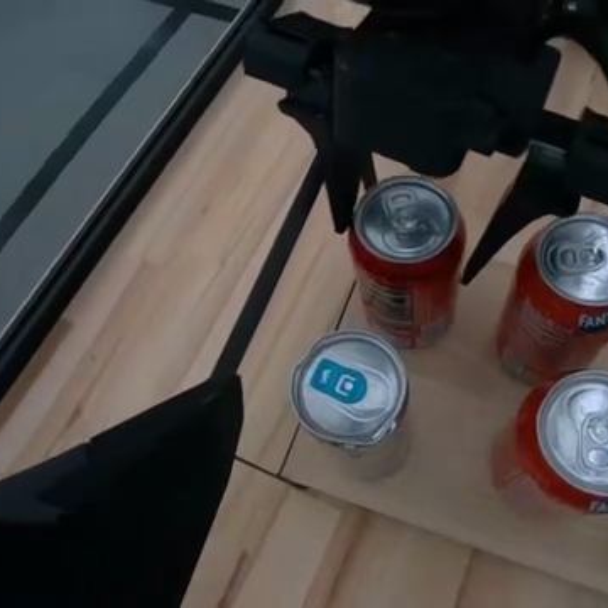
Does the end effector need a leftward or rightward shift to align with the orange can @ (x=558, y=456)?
Right.
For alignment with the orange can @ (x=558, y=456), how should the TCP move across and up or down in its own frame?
Right: 0.065 metres and down: 0.084 metres.
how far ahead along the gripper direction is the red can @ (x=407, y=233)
0.185 metres.
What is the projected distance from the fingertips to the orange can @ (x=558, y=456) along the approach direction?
0.103 metres.
